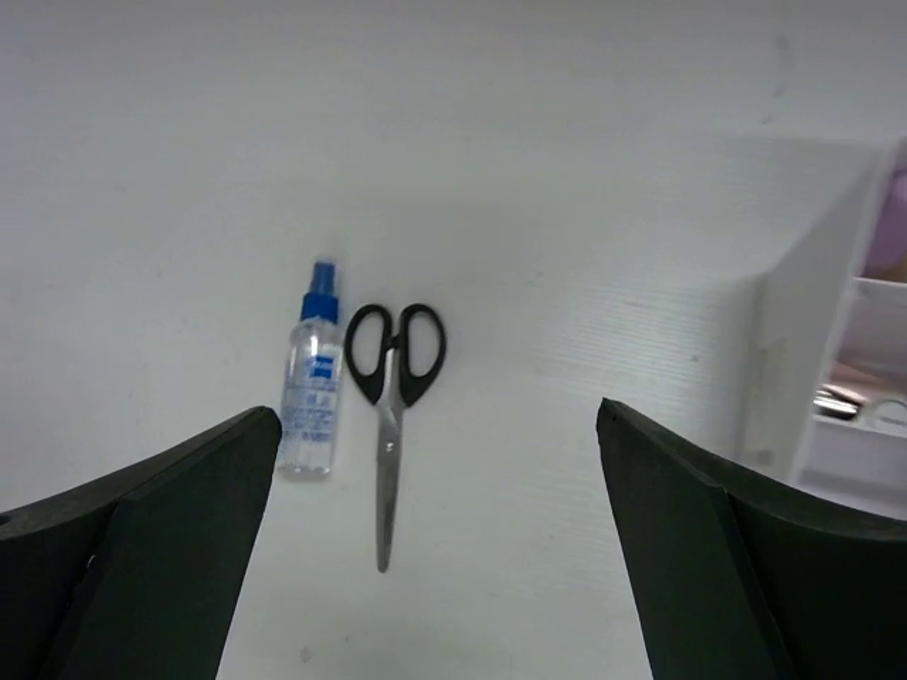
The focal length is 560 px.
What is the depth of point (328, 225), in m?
0.372
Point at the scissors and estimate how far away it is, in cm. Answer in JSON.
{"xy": [391, 388], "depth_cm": 33.7}
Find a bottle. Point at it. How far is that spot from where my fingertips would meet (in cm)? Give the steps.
Where the fingertips would meet: pixel (436, 416), depth ≈ 14.9 cm
Bottle: pixel (316, 339), depth ≈ 33.0 cm
Ahead = object depth − fingertip depth = 33.0 − 14.9 = 18.1 cm
Right of the fingertips ≈ -7.7 cm
Down from the fingertips ≈ -2.2 cm
Distance = √(ahead² + right² + down²) = √(18.1² + (-7.7)² + (-2.2)²) = 19.8 cm
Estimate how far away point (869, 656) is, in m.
0.057
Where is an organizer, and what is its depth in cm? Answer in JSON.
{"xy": [819, 315], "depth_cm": 22.2}
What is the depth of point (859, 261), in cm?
20.0
